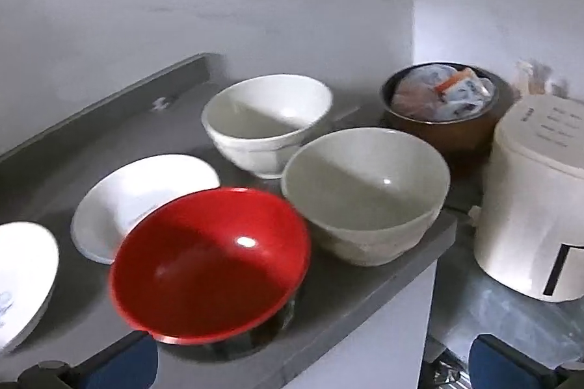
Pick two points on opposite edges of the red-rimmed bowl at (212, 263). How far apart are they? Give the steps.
Physical size ≈ 16.2 cm
Edges: (113, 301), (306, 230)
Size in pixels = sqrt((306 - 113)^2 + (301 - 230)^2) = 206 px
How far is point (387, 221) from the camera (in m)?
0.49
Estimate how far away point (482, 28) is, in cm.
93.7
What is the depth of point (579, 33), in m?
0.77
